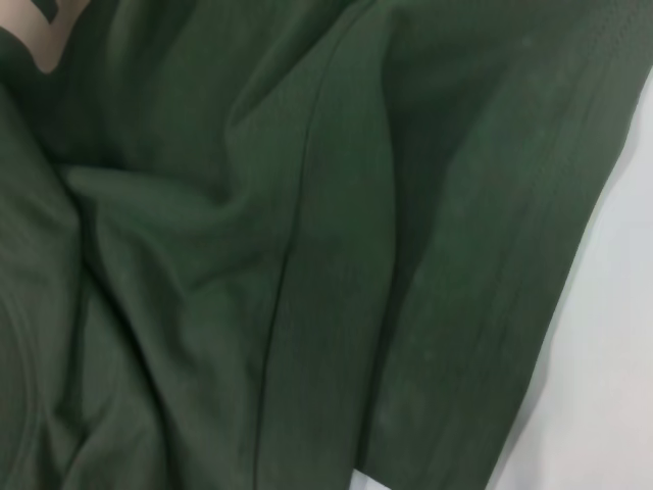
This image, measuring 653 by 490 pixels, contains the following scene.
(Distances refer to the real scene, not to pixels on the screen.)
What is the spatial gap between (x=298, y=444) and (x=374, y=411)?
0.03 meters

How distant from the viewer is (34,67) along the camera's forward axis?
196 mm

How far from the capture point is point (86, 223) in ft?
0.68

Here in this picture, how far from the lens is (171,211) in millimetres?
191

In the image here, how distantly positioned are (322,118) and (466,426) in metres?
0.11

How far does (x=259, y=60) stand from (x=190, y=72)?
0.080 ft

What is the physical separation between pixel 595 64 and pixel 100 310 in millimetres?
180

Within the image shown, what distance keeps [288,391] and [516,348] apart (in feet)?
0.25

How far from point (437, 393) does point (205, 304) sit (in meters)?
0.08

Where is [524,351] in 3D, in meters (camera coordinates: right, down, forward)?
(0.061, 0.033, 0.198)

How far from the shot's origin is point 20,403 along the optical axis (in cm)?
21.9

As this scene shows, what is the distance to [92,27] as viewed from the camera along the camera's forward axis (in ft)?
0.69

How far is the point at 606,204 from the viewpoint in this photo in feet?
0.65

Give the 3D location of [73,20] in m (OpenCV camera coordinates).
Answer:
(-0.087, -0.076, 0.210)

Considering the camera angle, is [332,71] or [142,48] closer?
[332,71]

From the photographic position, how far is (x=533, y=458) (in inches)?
7.81

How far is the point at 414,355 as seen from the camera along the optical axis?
20.2 cm

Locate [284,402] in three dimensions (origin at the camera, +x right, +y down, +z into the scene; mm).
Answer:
(-16, 51, 204)

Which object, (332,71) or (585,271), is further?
(585,271)

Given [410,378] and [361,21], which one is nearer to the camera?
[361,21]

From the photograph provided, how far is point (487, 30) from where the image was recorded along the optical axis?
0.631ft
